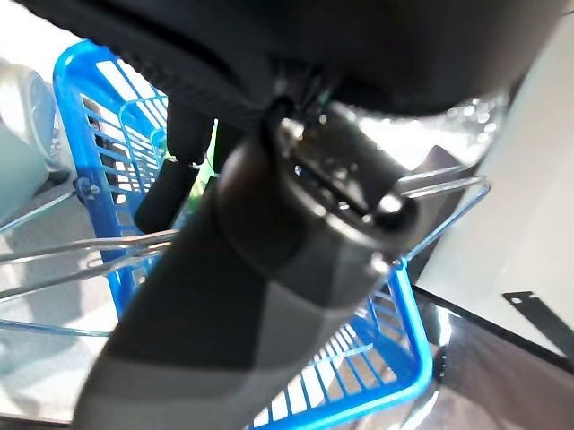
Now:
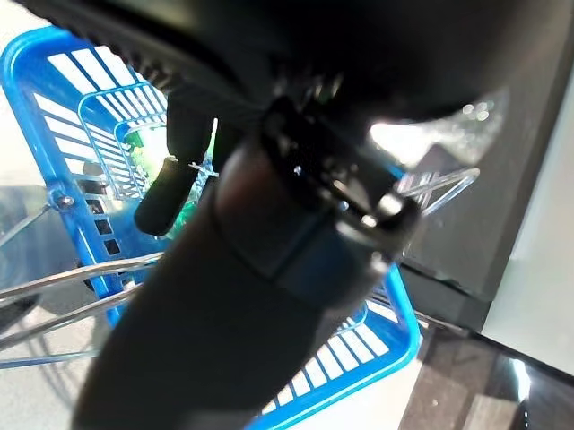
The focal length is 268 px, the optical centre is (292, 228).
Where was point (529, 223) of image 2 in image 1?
[460, 204]
